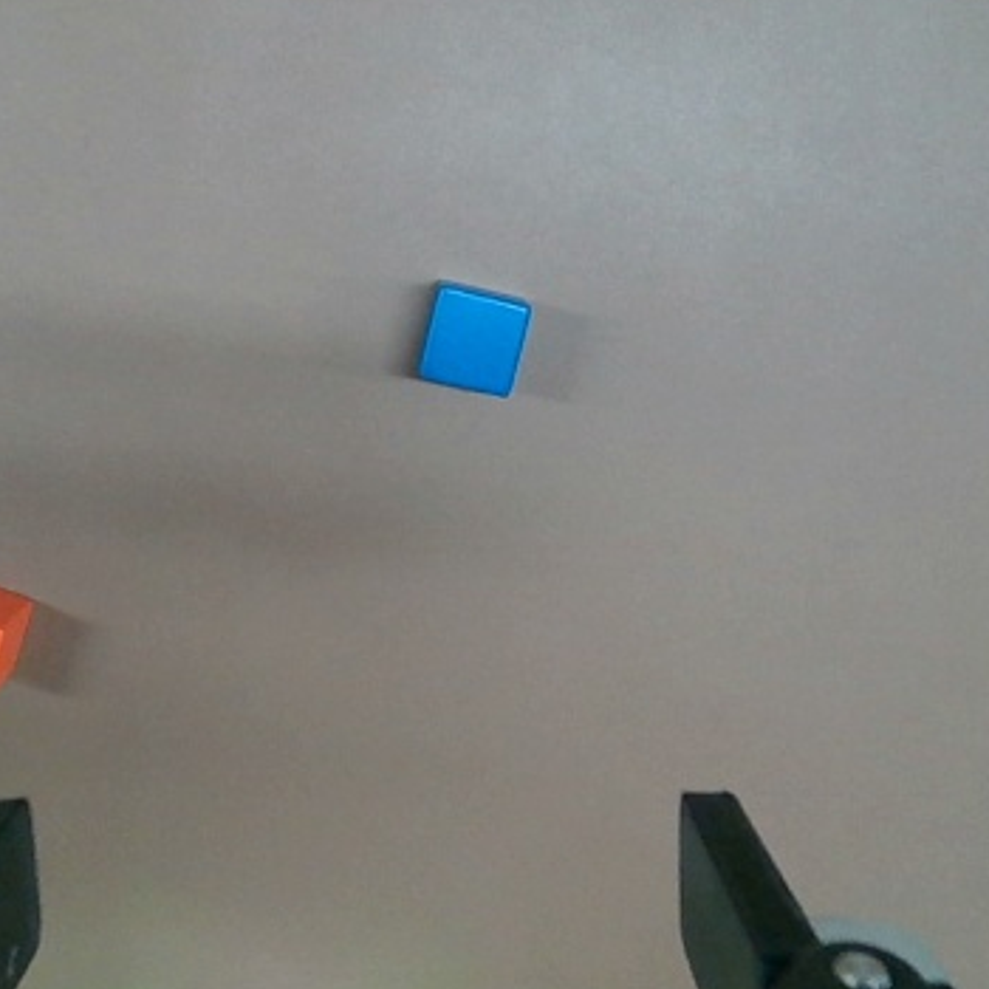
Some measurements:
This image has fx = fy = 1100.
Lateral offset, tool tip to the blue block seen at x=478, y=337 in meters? Best guess: 0.040 meters to the right.
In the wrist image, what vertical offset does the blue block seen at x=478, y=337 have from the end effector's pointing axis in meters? That's 0.052 meters up, gripper frame.
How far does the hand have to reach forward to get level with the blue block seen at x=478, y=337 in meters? 0.416 meters.
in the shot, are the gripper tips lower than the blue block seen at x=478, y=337 Yes.
